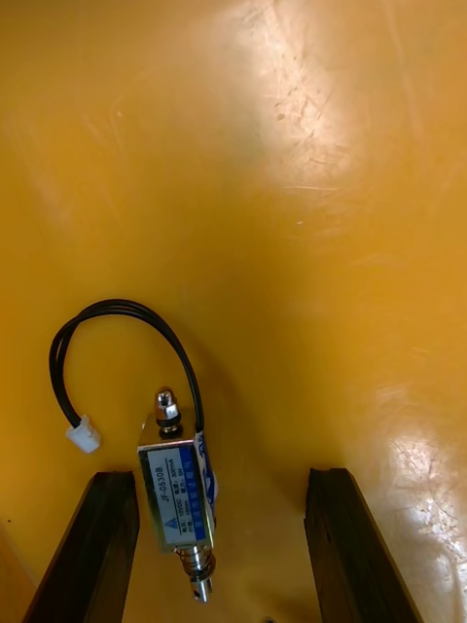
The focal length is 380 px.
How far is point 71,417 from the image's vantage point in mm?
98

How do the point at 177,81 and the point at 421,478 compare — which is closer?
the point at 177,81

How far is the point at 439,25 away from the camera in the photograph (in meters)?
0.077

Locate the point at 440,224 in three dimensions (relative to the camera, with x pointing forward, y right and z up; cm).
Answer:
(8.6, 4.9, 1.8)

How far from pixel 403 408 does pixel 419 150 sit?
61 mm

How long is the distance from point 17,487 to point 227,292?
0.080m

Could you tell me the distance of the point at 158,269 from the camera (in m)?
0.090

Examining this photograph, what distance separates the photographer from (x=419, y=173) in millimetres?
83

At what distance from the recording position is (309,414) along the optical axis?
9.7 cm

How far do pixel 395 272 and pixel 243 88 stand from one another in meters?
0.053

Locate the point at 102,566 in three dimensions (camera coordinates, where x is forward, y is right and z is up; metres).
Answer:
(0.073, -0.024, -0.051)

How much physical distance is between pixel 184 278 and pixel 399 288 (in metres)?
0.050

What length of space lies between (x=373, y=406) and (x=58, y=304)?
0.269 feet

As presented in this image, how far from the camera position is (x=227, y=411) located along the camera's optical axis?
0.320 ft

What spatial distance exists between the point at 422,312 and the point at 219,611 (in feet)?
0.345

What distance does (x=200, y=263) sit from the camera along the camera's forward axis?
0.292 ft

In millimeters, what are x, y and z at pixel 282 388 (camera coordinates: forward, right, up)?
(96, 15, -22)

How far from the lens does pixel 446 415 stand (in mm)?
96

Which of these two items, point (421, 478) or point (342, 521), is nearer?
point (342, 521)

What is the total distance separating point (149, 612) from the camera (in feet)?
0.374
